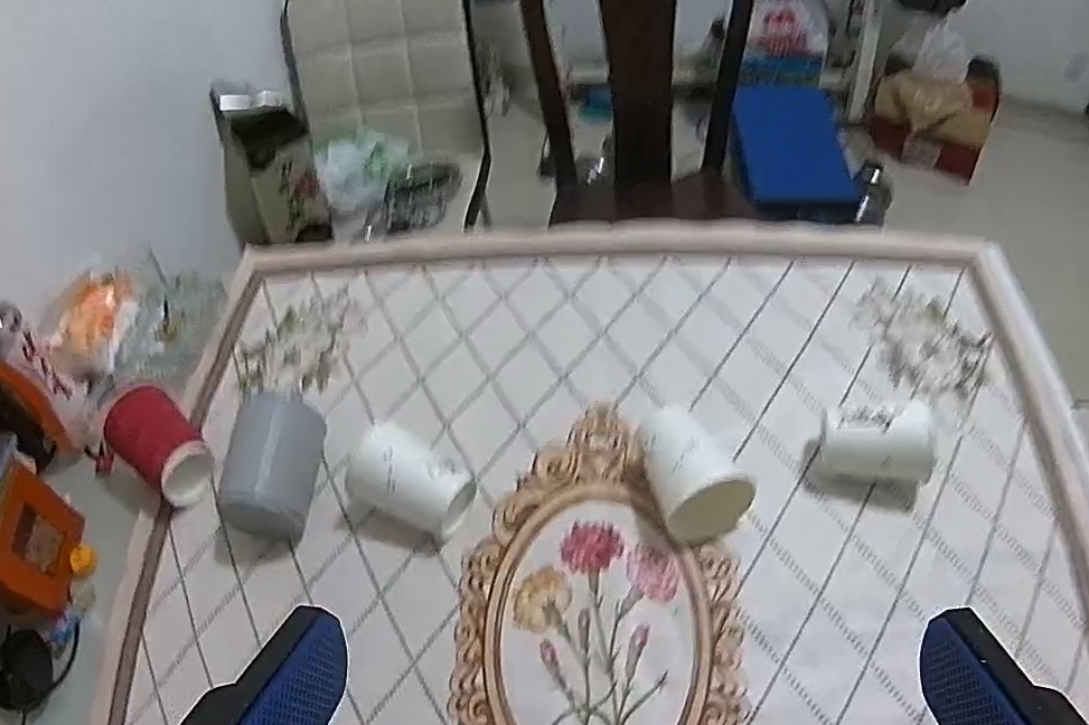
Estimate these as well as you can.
Operator: If I tell a helper to swap the red cup at 149,430 with the lettered white cup at 703,491, in which direction would they carry the red cup at 149,430 across the image, left or right?
Robot: Right.
Operator: To widen the gap between the grey cup at 274,450 and the lettered white cup at 703,491 by moving only the grey cup at 274,450, should it be shoved right or left in the image?
Robot: Left.
